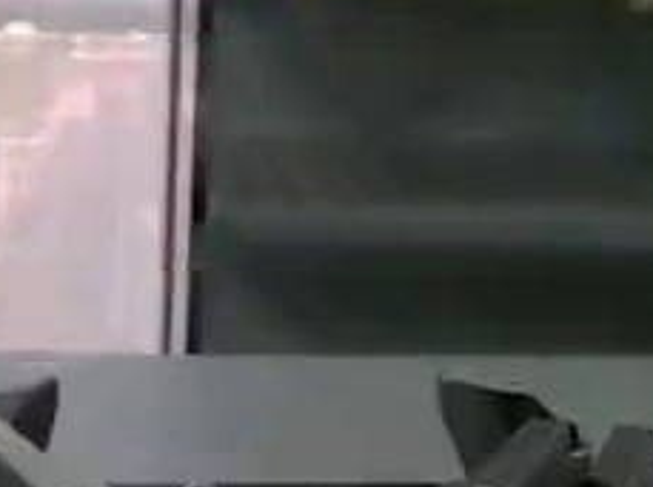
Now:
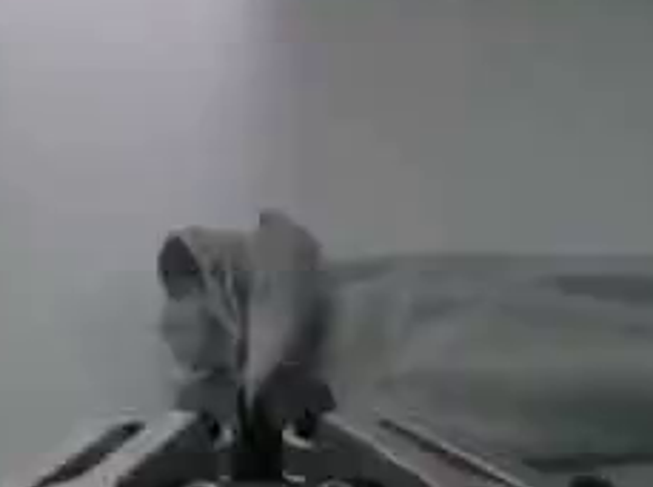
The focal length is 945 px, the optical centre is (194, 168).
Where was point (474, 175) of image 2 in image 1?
out of view
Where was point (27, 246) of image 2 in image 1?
out of view
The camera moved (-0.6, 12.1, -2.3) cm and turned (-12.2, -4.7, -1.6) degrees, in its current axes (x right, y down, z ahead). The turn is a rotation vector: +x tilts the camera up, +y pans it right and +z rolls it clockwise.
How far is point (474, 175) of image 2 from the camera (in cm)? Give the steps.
Match in image 1: out of view, so can't triangulate
Estimated depth ≈ 35.1 cm
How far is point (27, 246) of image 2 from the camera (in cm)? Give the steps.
Match in image 1: out of view, so can't triangulate
Estimated depth ≈ 29.2 cm
